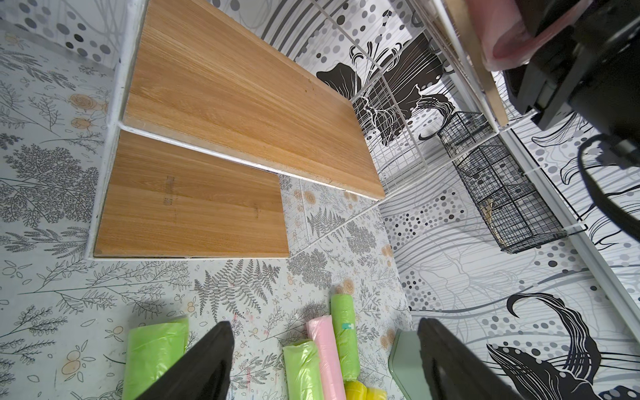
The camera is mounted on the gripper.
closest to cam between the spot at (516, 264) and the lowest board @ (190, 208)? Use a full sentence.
From the camera's viewpoint, the closer of the spot at (516, 264) and the lowest board @ (190, 208) is the lowest board @ (190, 208).
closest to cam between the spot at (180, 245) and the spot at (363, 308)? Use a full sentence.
From the camera's viewpoint, the closer of the spot at (180, 245) and the spot at (363, 308) is the spot at (180, 245).
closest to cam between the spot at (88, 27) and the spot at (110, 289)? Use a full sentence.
From the camera's viewpoint, the closer of the spot at (88, 27) and the spot at (110, 289) is the spot at (110, 289).
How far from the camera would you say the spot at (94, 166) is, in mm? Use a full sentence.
The camera sees the spot at (94, 166) at a depth of 319 millimeters.
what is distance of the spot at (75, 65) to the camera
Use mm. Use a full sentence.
The spot at (75, 65) lies at roughly 359 millimeters from the camera.
